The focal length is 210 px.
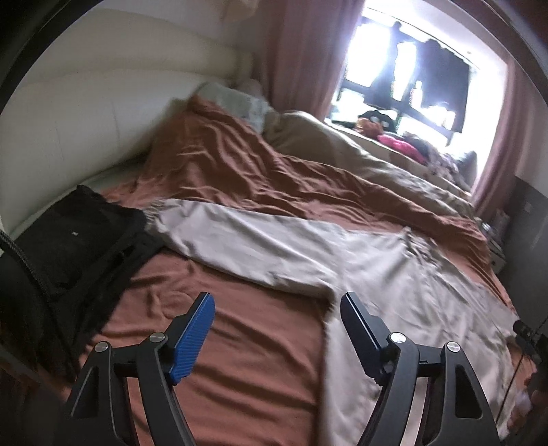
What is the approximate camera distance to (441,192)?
96.0 cm

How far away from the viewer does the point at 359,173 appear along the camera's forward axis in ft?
3.21

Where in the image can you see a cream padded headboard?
(86, 113)

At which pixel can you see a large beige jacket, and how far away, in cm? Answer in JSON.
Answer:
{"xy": [394, 274], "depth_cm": 45.1}

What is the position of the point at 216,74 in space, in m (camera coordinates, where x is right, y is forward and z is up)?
(-0.352, 0.978, 0.993)

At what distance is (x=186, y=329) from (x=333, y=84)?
5.300 feet

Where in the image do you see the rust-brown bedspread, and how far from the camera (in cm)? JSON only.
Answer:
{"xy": [240, 360], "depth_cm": 23.8}

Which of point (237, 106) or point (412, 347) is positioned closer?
point (412, 347)

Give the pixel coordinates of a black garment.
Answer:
[79, 247]

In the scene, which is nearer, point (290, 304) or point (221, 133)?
point (290, 304)

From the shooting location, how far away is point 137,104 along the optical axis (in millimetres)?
529

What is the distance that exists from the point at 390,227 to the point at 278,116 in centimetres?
77.2

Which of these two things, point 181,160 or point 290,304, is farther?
point 181,160

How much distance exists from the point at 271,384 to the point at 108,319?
0.801 feet

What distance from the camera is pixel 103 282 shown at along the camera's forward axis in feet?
0.74

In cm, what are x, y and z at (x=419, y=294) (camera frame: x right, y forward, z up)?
(34.9, 41.3, -13.5)

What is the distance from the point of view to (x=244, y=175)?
2.099 ft

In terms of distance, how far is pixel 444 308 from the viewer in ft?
1.28

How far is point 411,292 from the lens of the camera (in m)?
0.41

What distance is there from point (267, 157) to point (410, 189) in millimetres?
761

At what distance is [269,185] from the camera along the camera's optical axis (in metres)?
0.69
